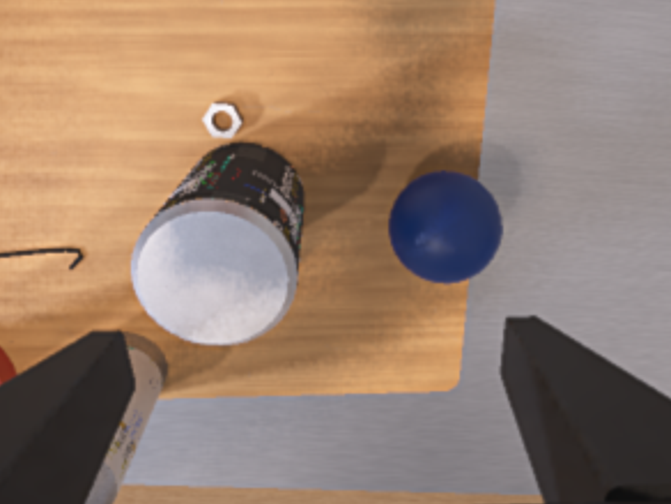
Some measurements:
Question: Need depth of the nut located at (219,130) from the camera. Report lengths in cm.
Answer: ~31 cm

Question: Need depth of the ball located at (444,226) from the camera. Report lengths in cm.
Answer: ~28 cm

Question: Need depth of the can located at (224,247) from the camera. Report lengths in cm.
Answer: ~23 cm

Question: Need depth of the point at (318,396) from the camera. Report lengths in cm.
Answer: ~41 cm

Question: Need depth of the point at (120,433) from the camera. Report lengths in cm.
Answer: ~31 cm

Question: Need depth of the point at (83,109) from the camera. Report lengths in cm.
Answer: ~31 cm

